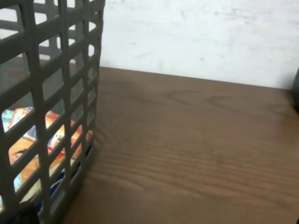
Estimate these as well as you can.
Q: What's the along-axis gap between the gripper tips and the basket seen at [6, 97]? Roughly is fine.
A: 2 inches
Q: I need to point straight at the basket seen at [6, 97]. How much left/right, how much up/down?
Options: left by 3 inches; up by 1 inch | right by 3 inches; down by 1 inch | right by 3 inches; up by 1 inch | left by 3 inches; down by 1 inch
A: left by 3 inches; up by 1 inch
